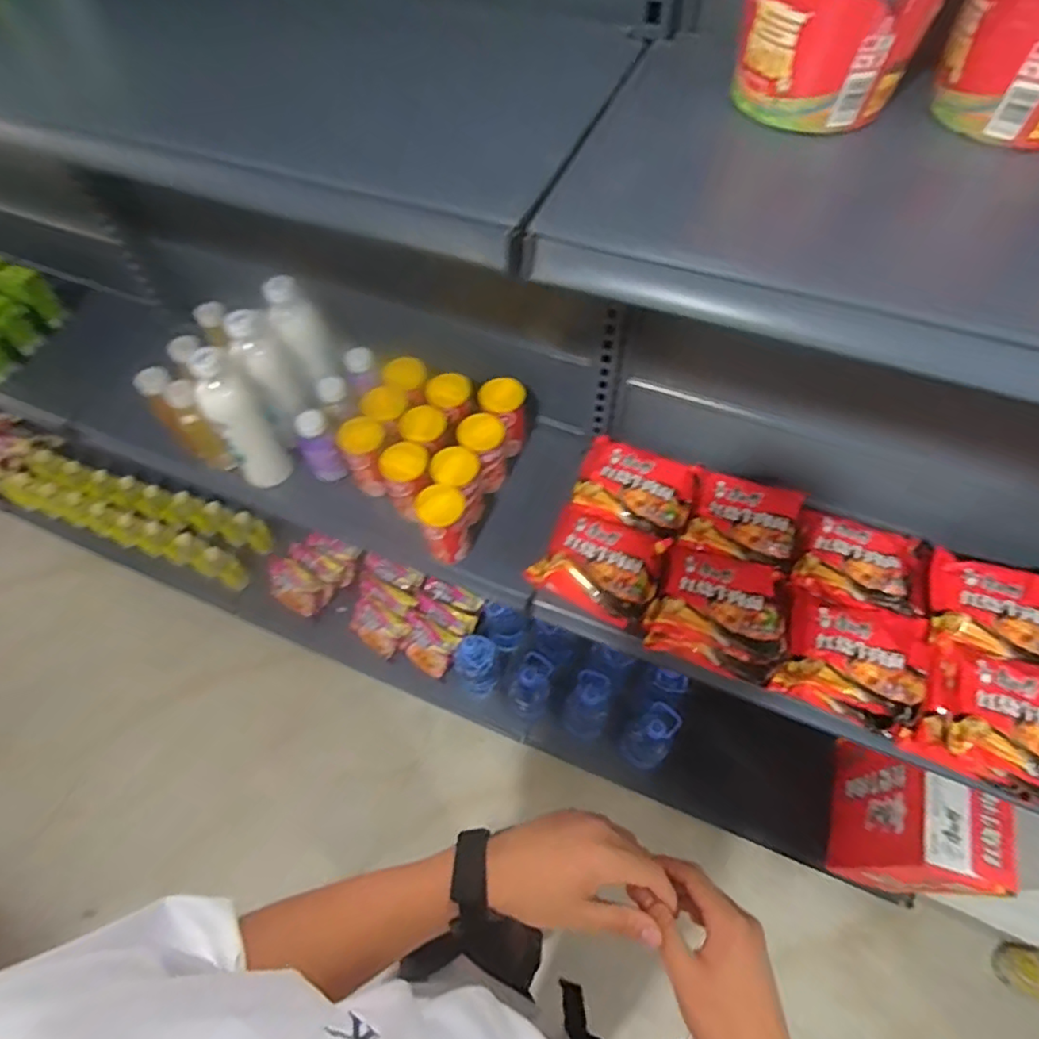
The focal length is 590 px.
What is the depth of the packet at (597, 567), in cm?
82.0
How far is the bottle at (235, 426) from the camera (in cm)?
90.0
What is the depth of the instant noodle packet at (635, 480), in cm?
87.8
